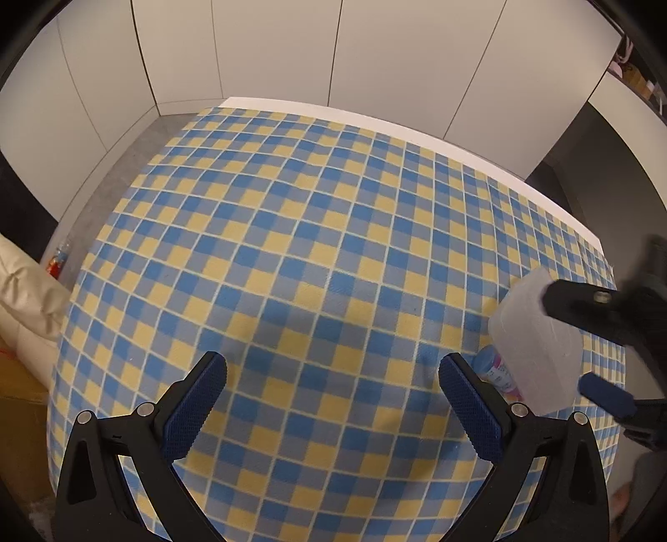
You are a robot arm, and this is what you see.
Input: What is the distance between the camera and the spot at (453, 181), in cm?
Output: 19.3
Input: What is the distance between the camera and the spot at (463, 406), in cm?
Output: 8.3
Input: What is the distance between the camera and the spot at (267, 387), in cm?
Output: 11.9
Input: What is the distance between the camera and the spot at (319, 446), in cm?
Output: 11.1
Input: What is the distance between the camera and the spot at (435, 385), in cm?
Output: 12.8
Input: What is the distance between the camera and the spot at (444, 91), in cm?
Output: 63.5
